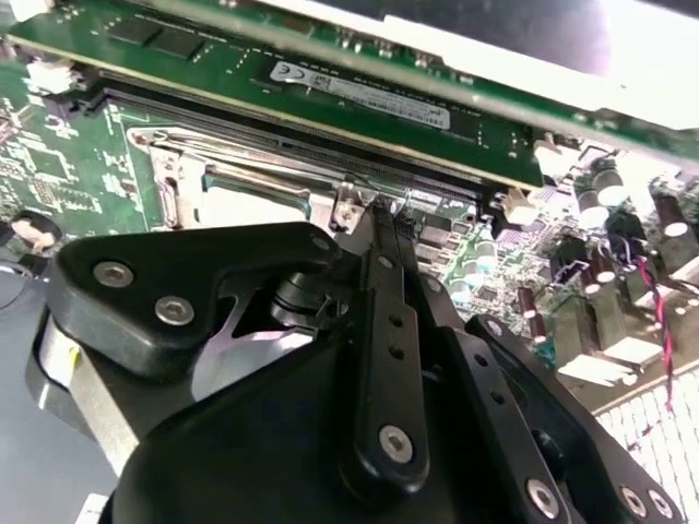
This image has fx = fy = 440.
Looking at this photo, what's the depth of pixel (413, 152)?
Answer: That's 105 millimetres.
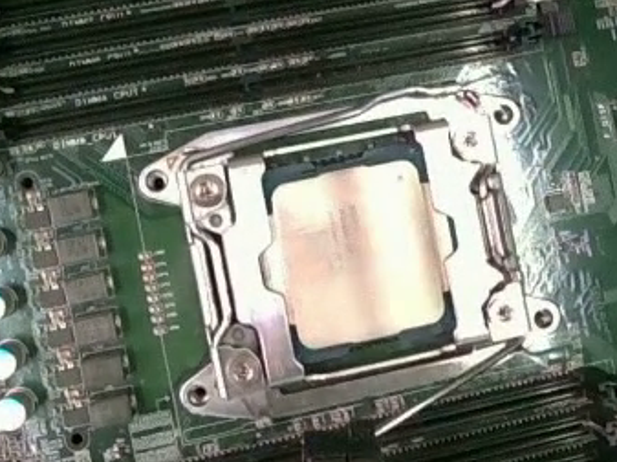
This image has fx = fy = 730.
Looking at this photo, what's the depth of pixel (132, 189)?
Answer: That's 186 millimetres.
